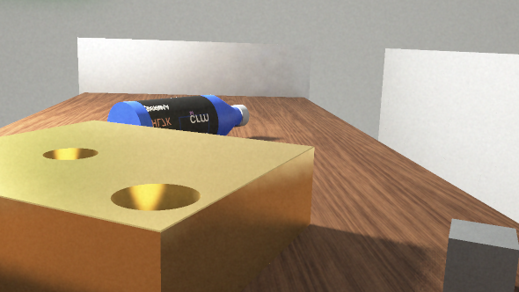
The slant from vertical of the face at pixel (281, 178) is 0 deg.
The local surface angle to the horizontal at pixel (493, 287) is 90 deg.
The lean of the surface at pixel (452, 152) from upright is 0 deg.
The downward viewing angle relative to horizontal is 12 deg.
